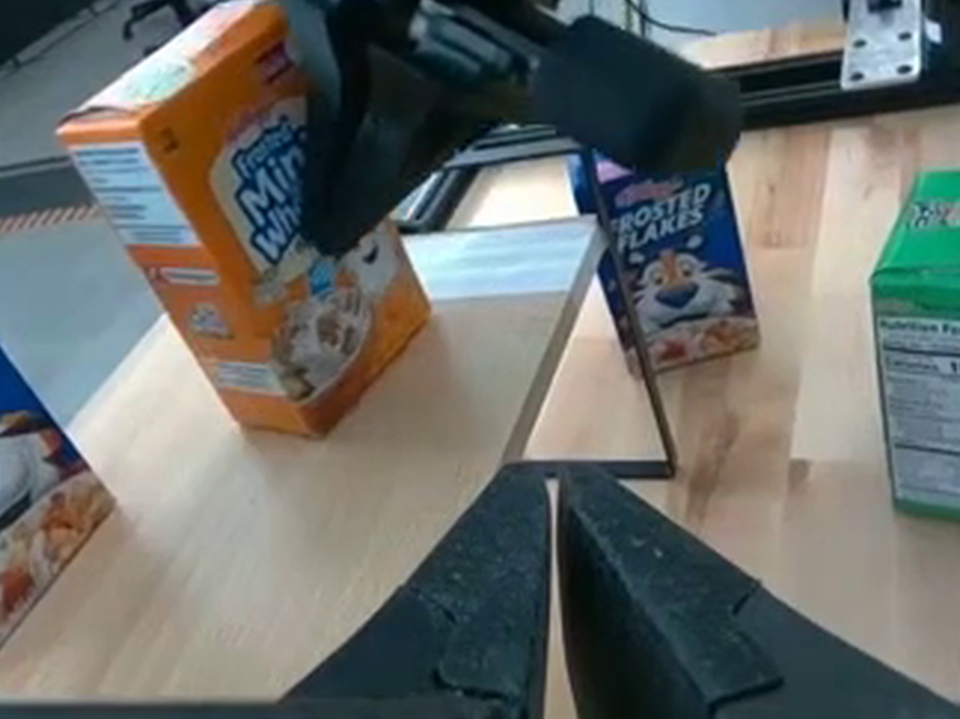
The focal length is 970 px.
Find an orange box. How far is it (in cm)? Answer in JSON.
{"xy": [263, 212], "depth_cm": 29.1}
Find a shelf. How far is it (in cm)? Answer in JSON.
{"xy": [283, 539], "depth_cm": 29.1}
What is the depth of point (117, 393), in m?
0.39
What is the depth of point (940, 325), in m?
0.33
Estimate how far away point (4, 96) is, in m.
5.01
